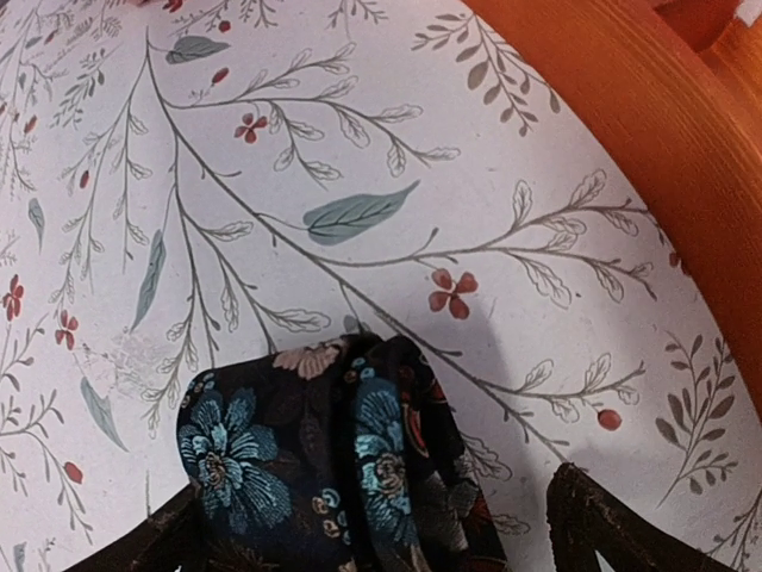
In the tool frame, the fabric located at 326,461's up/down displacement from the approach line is 35 mm up.
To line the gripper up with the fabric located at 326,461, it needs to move 10 mm left.
